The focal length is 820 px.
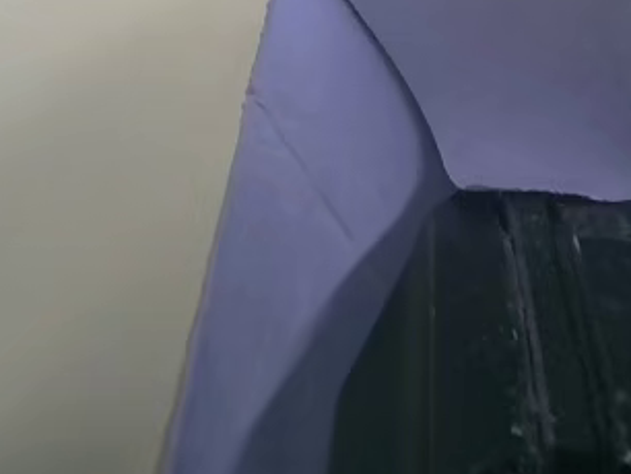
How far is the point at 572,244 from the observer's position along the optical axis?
71 millimetres

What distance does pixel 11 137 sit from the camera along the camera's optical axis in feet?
0.415

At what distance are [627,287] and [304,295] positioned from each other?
30 millimetres

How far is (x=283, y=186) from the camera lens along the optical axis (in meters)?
0.083

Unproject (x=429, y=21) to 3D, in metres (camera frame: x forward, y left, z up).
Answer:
(0.084, -0.012, 0.023)

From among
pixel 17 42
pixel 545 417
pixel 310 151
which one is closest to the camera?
pixel 545 417

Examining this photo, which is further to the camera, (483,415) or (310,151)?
(310,151)

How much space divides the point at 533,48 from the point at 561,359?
34mm

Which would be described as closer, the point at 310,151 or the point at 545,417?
the point at 545,417

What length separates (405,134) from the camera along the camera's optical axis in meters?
0.087

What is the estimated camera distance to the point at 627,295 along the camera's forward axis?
0.066 m

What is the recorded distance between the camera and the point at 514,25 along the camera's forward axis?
79 mm

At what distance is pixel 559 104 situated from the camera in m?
0.079

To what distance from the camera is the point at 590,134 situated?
78mm

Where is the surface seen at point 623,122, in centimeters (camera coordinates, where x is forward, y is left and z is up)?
(7.6, -3.0, 1.1)

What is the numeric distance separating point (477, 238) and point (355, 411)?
0.74 inches

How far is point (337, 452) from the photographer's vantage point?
2.56 inches

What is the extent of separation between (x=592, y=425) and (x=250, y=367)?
0.032m

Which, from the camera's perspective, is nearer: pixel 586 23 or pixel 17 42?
pixel 586 23

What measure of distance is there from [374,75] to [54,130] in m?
0.060

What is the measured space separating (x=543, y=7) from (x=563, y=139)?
13 mm

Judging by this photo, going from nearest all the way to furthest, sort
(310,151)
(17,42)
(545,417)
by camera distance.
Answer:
(545,417), (310,151), (17,42)

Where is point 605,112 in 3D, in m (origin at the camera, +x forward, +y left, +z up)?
(0.077, -0.029, 0.012)
